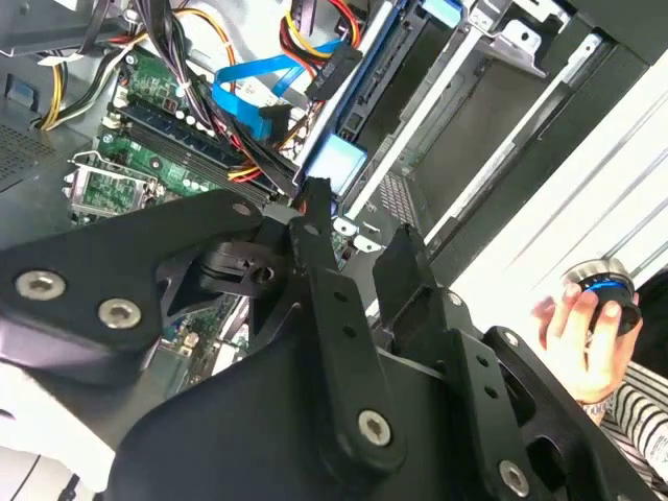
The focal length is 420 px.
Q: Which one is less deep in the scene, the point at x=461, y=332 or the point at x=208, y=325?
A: The point at x=461, y=332.
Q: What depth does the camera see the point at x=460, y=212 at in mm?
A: 210 mm.
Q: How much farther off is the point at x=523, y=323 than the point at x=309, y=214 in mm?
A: 337 mm.
